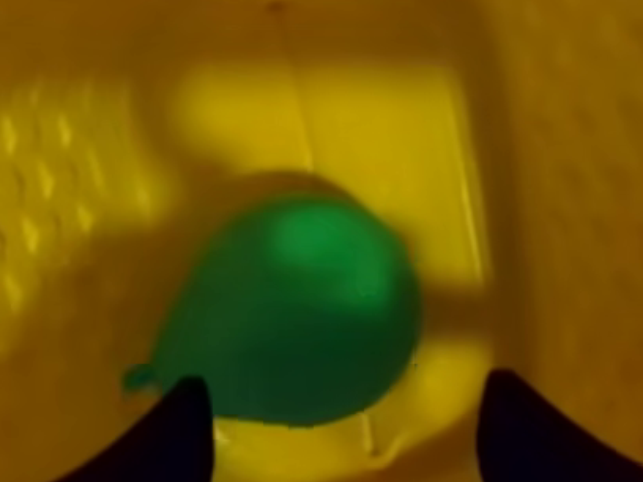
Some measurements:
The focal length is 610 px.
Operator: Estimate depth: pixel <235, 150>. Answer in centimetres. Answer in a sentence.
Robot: The distance between the lens and pixel <235, 150> is 21.0 centimetres.
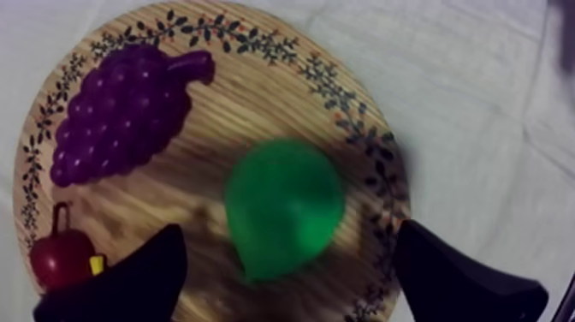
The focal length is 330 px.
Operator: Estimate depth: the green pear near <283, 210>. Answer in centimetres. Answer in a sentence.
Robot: The distance between the lens and the green pear near <283, 210> is 15.8 centimetres.
